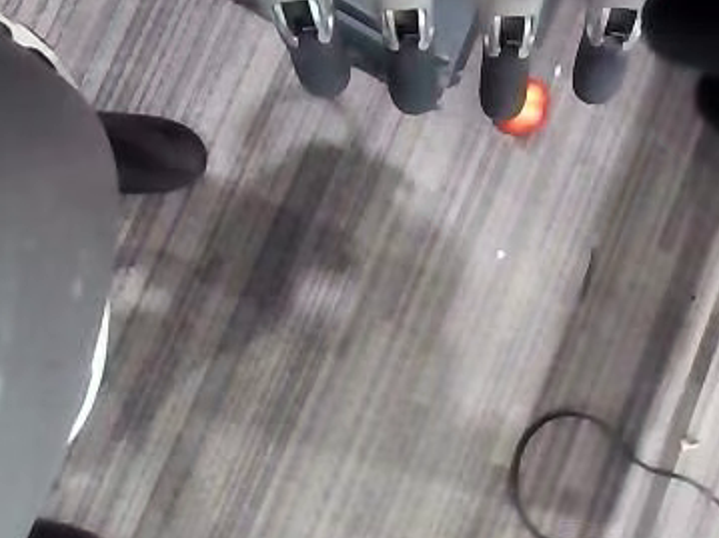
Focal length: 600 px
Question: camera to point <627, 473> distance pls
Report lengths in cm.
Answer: About 71.0 centimetres.

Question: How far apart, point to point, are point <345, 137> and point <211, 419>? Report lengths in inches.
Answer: 11.7 inches or so.

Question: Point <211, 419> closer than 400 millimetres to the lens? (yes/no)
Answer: No.

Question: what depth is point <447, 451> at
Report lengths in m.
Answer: About 0.662 metres.

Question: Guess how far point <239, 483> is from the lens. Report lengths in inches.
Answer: Estimated at 24.5 inches.

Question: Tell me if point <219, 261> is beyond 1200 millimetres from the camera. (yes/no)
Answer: No.

